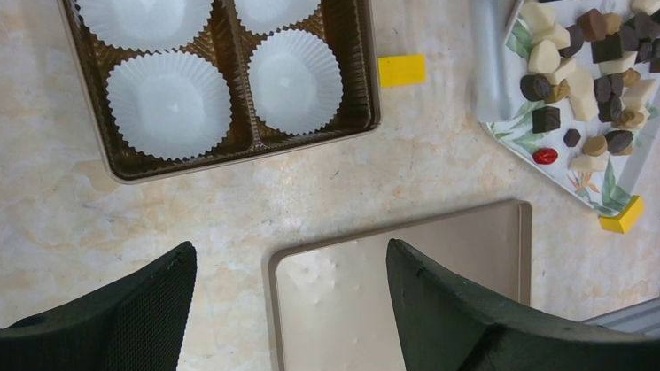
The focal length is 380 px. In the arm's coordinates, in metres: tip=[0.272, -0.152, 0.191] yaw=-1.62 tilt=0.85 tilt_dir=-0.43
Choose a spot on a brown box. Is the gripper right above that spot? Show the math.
Brown box: pixel (338, 23)
Where the gripper would land: (206, 204)
Error right in the picture ≈ 0.100 m
Error up in the picture ≈ 0.144 m
Picture right, in the arm's axes = (cos(yaw), sin(yaw)) = (cos(-1.62), sin(-1.62)) = (-0.049, -0.999)
Picture up, in the arm's axes = (-sin(yaw), cos(yaw)) = (0.999, -0.049)
Move = error right · picture right + error up · picture up = 0.100 · (-0.049, -0.999) + 0.144 · (0.999, -0.049) = (0.139, -0.107) m
Goal = tip + move = (0.272, -0.152) + (0.139, -0.107) = (0.411, -0.259) m
Distance to move = √(0.139² + (-0.107)²) = 0.175 m
Lined up (within 0.02 m)? 0.175 ≥ 0.02, so no
